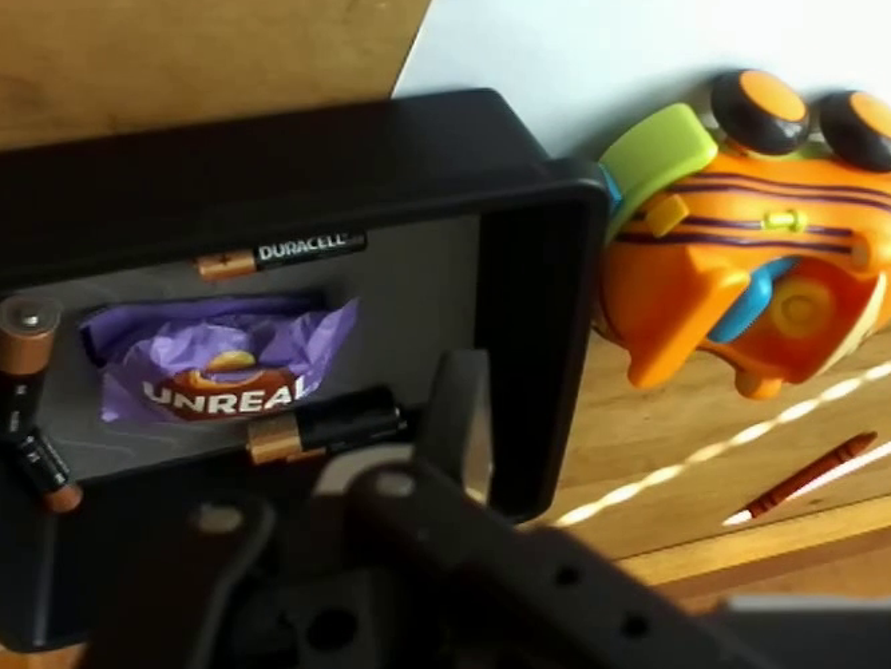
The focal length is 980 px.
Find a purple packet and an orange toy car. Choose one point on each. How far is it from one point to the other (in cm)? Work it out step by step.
Purple packet: at (220, 357), depth ≈ 26.5 cm
Orange toy car: at (772, 250), depth ≈ 26.3 cm
Gap across the image ≈ 15.2 cm
Depth gap = 26.5 − 26.3 = 0.2 cm
Straight-line distance = √(gap across the image² + depth gap²) = √(15.2² + 0.2²) = 15.2 cm
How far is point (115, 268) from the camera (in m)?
0.199
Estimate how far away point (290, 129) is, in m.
0.235
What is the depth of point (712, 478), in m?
0.513
